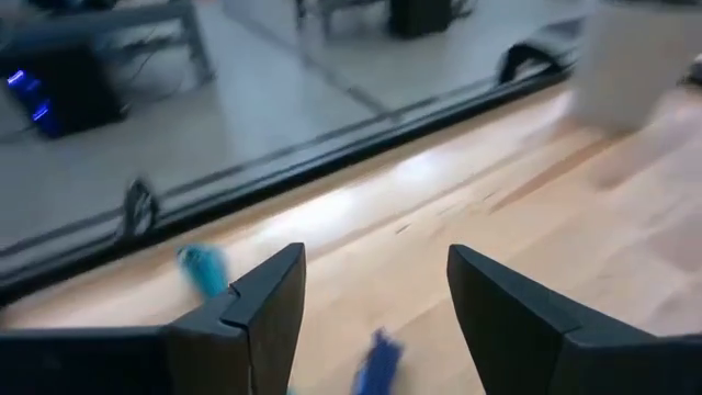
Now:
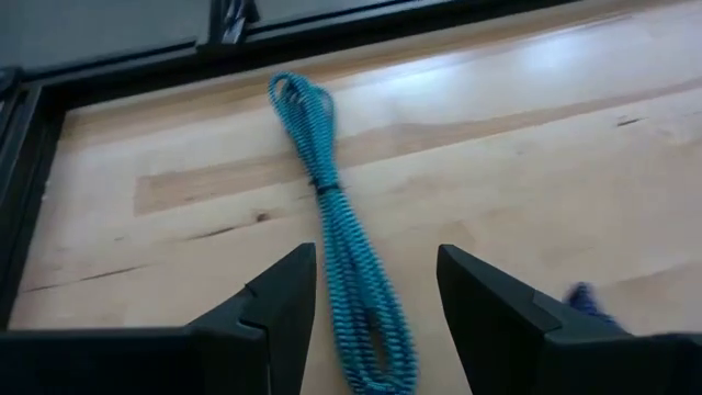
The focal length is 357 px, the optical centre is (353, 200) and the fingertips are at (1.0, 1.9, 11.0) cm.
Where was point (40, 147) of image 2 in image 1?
out of view
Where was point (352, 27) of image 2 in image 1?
[242, 198]
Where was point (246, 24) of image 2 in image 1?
[153, 215]
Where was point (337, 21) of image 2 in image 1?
[226, 198]
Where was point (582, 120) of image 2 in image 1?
[378, 233]
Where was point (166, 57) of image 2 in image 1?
[92, 248]
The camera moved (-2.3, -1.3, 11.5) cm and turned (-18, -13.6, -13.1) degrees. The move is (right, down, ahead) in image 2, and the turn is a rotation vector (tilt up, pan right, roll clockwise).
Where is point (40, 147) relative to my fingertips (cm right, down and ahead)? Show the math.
Same point in image 1: out of view, so can't triangulate
Depth by eye ≈ 20.3 cm
Right of the camera ≈ -18.1 cm
Down from the camera ≈ -3.0 cm
Offset = (right, down, depth) − fingertips = (-18.1, -3.0, 20.3) − (1.0, 1.9, 11.0) = (-19.1, -4.9, 9.3) cm
Between the fingers? no
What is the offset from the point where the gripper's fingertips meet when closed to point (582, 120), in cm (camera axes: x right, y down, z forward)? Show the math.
Same point in image 1: (378, 233)
Lens distortion: small
Without the rotation = (378, 233) rotated by (18, 13.6, 13.1) degrees = (472, 134)
Parallax in x = 472 − 582 = -110 px
Pixels from centre = 472 − 353 = 119 px
Depth = (focal length × move right − pixels from centre × move ahead) / parallax = (357 × (-2.3) − 119 × 11.5) / (-110) = (-821.1 − 1368.5) / (-110) = -2189.6 / (-110) = 19.9 cm
Right of the camera ≈ 13.0 cm
Down from the camera ≈ -4.5 cm
Offset = (right, down, depth) − fingertips = (13.0, -4.5, 19.9) − (1.0, 1.9, 11.0) = (12.0, -6.4, 8.9) cm
Between the fingers? no
